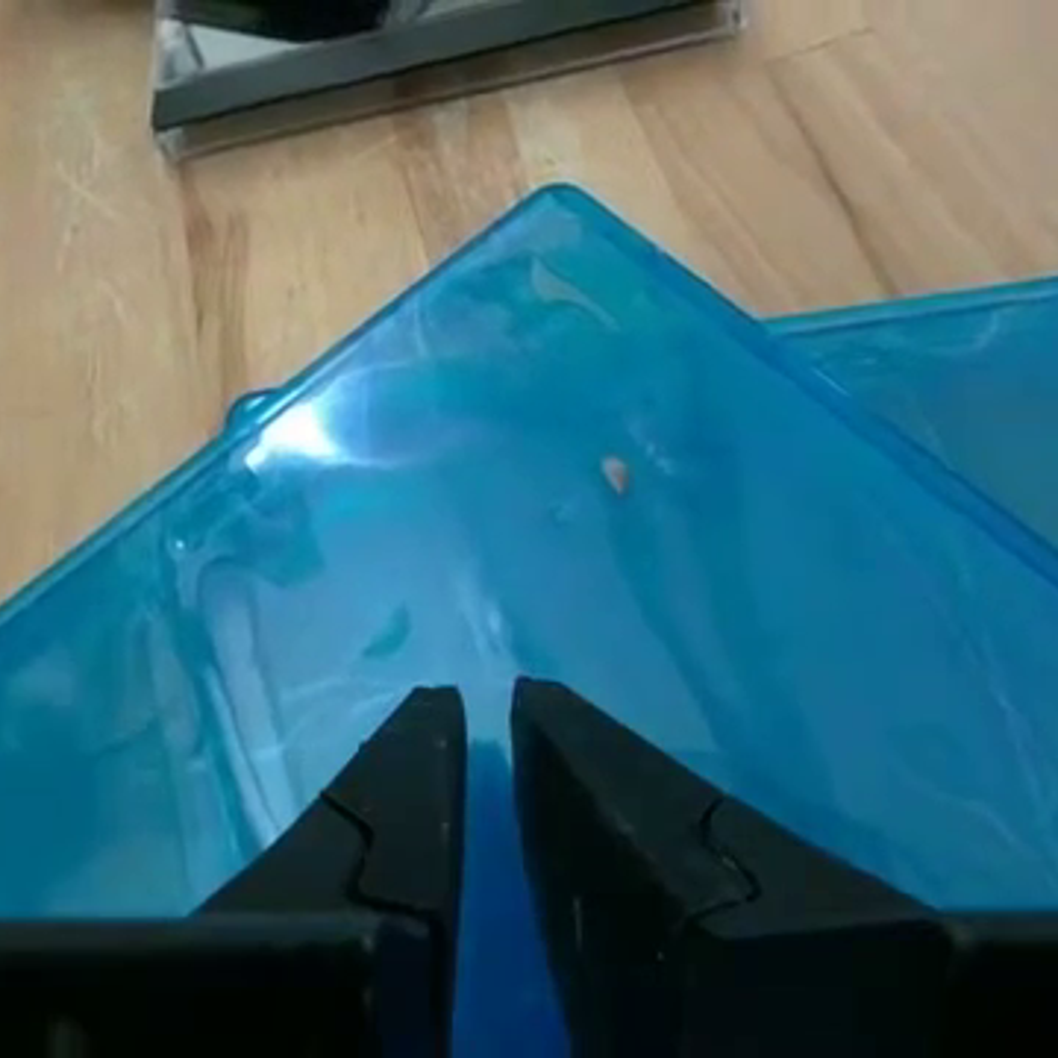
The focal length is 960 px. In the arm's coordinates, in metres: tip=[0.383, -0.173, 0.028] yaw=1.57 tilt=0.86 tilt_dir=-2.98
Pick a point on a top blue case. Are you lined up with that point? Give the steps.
Top blue case: at (412, 559)
Where the gripper would land if it went straight down: (504, 781)
Error right in the image ≈ -0.010 m
Error up in the image ≈ 0.025 m
Image right, in the arm's axes = (cos(yaw), sin(yaw)) = (cos(1.57), sin(1.57)) = (0.001, 1.000)
Image up, in the arm's axes = (-sin(yaw), cos(yaw)) = (-1.000, 0.001)
Move = error right * image right + error up * image up = -0.010 * (0.001, 1.000) + 0.025 * (-1.000, 0.001) = (-0.025, -0.010) m
Target = tip + move = (0.383, -0.173) + (-0.025, -0.010) = (0.358, -0.183) m
Distance to move = sqrt((-0.025)^2 + (-0.010)^2) = 0.027 m
Lined up (within 0.02 m)? 0.027 >= 0.02, so no
